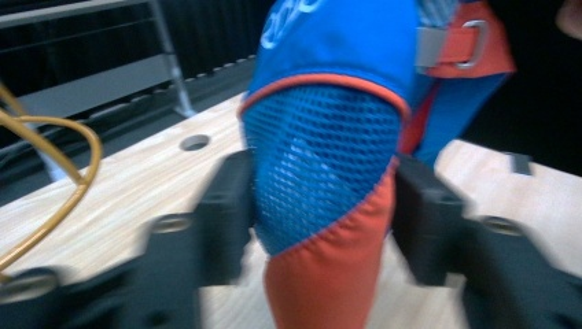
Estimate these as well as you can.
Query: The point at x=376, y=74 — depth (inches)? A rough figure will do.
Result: ~3 in
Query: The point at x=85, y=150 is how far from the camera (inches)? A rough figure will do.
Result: ~65 in
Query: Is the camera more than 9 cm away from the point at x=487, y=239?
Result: No
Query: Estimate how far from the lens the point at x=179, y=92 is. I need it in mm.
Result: ~1794 mm
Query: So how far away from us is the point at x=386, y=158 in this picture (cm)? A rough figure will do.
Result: ~8 cm
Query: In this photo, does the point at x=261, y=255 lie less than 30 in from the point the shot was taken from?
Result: Yes
